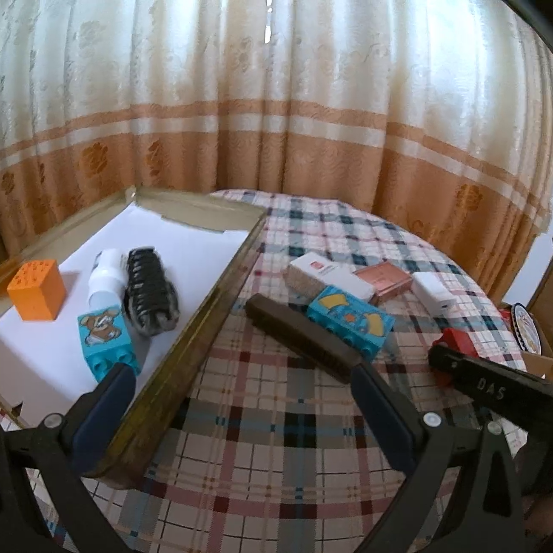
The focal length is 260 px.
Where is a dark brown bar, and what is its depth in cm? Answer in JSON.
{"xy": [301, 338], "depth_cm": 17.8}
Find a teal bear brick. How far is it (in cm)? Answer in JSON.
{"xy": [106, 340], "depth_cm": 13.5}
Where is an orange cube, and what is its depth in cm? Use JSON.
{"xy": [36, 290], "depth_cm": 15.6}
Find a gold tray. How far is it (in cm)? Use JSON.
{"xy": [203, 336], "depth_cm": 16.1}
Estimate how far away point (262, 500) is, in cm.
10.7
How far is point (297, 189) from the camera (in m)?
0.466
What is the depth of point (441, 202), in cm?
46.4
